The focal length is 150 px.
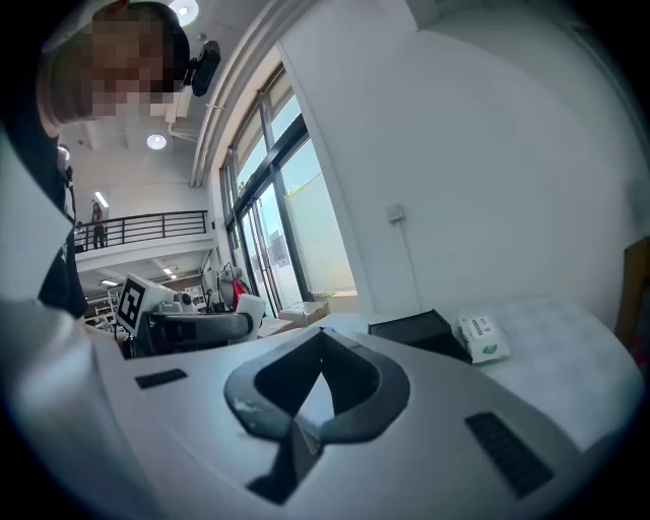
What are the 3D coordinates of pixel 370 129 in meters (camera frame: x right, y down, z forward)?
(0.274, -0.771, 0.763)

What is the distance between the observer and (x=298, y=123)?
142.2cm

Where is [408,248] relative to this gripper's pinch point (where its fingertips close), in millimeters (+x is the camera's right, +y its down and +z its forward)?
(454, -92, 656)

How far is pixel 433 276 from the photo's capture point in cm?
69.4

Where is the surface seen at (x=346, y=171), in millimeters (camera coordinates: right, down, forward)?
(141, -553, 925)

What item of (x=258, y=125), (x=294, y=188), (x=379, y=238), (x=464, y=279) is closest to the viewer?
(x=464, y=279)

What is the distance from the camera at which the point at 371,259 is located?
3.003 feet

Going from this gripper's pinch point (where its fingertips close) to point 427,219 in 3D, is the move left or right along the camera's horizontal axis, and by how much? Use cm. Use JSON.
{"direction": "right", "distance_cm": 51.8}

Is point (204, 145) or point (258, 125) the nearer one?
point (258, 125)

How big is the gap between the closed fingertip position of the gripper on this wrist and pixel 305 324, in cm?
122.5

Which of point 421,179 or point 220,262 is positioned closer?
point 421,179

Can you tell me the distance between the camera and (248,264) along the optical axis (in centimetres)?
284.7

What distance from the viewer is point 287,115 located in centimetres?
174.5

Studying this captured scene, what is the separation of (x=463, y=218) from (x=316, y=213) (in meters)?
1.297

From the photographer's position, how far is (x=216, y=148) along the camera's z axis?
9.735 ft

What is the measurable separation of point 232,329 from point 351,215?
0.921 m

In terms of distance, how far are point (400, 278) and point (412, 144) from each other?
73.5 centimetres

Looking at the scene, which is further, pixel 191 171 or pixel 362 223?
pixel 191 171

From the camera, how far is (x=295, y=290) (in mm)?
2003

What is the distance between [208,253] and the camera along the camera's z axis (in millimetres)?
4082

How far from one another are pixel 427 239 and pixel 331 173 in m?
0.737

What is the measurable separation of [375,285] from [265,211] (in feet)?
6.604

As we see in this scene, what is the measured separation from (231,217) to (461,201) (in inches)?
151.79

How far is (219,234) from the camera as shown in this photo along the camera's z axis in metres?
3.380

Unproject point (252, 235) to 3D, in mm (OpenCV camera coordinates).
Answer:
(-1282, -361, 2543)

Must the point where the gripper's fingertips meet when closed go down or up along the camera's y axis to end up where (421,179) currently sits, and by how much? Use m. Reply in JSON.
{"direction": "up", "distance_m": 0.439}

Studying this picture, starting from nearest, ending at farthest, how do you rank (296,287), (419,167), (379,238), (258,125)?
(419,167), (379,238), (296,287), (258,125)
